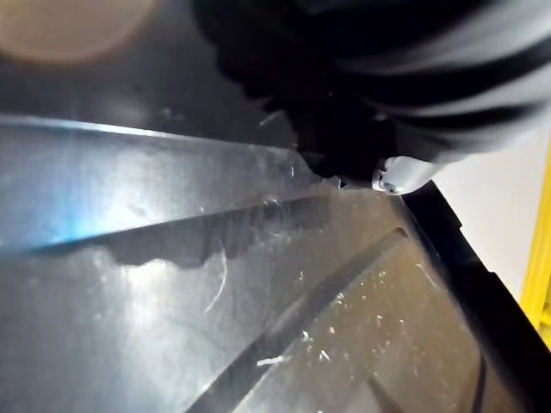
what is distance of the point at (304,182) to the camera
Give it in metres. 0.141 m
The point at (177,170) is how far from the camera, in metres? 0.110 m
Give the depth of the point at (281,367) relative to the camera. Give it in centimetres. 8.2 cm
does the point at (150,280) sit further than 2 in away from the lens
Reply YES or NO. YES
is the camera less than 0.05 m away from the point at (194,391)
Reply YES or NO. NO
